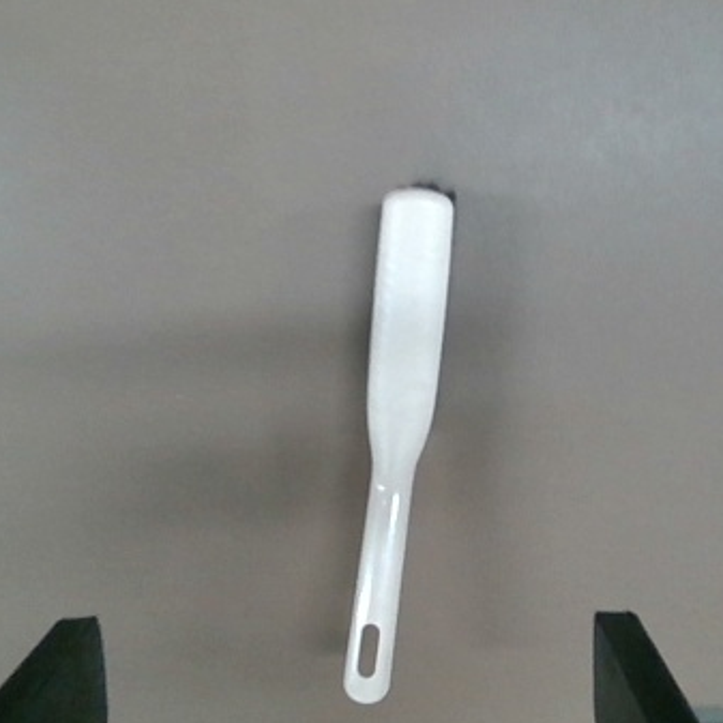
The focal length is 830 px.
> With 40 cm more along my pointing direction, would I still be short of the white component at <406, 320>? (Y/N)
N.
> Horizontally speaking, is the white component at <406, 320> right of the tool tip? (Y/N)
Y.
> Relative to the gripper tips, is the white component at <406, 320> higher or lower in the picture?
Higher.
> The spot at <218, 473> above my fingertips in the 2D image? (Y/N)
Y.
